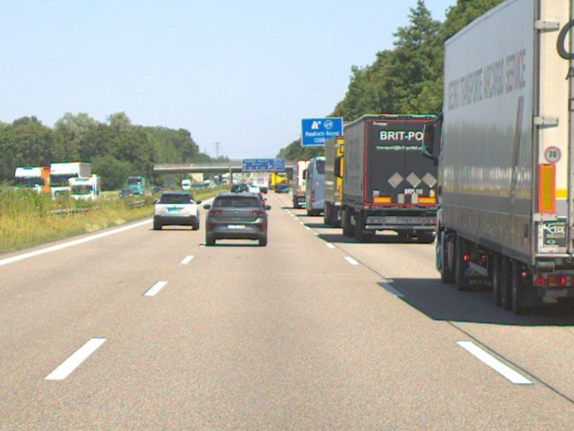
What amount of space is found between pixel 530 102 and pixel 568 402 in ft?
48.0

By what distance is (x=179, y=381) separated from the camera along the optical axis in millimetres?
20330

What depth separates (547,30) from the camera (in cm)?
3107

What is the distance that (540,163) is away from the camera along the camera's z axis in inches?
1248

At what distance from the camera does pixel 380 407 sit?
1826 centimetres

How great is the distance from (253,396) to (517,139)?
16138 millimetres

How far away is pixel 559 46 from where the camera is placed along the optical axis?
95.6 feet

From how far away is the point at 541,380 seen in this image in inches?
819

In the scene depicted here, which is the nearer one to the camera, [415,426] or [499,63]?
[415,426]

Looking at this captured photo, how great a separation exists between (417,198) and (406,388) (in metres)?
60.1

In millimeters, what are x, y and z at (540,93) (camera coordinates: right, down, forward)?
(3102, -1481, 31874)

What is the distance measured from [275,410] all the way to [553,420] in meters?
1.90

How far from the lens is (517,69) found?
3498cm

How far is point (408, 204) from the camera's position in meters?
79.9

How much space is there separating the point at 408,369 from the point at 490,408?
3.97 meters

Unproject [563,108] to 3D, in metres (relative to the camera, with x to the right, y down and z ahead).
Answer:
(3.06, -1.18, 28.81)

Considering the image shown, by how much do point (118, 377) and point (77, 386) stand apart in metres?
1.19

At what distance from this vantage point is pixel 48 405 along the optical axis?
18.2m

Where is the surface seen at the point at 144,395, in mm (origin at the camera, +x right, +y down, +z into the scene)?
(-1048, 1312, 19098)
